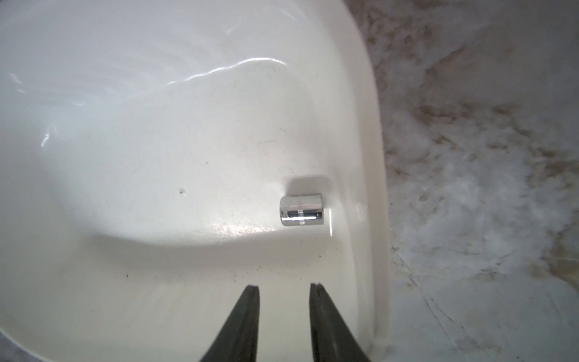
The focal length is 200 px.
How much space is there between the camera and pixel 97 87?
125mm

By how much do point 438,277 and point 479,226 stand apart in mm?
40

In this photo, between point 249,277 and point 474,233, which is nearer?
point 474,233

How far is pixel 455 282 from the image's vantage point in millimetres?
134

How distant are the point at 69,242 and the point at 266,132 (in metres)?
0.189

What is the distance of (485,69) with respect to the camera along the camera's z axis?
9.6 centimetres

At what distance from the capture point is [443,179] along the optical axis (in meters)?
0.115

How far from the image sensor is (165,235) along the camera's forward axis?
16.4cm

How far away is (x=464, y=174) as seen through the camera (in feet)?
0.369

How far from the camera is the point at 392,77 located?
0.104m

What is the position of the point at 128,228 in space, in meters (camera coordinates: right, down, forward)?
(-0.131, 0.038, 0.169)

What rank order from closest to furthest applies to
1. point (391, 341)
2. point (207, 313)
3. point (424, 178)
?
point (424, 178)
point (207, 313)
point (391, 341)

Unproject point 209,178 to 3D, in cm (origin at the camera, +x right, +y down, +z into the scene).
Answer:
(-5.2, -0.1, 13.9)

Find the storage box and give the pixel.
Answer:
(360, 94)

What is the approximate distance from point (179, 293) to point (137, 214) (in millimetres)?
68

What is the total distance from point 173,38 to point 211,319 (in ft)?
0.516

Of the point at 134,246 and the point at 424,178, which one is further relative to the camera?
the point at 134,246

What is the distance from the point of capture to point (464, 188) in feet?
0.376
